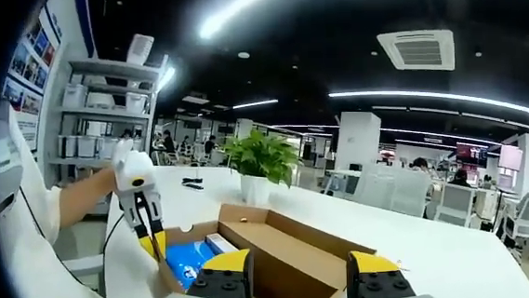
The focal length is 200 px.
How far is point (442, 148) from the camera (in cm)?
422.5
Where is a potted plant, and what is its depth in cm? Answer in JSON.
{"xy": [260, 156], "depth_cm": 84.1}
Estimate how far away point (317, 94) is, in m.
4.606
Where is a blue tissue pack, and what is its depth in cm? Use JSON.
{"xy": [186, 259], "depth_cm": 26.5}
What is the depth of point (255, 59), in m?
3.220
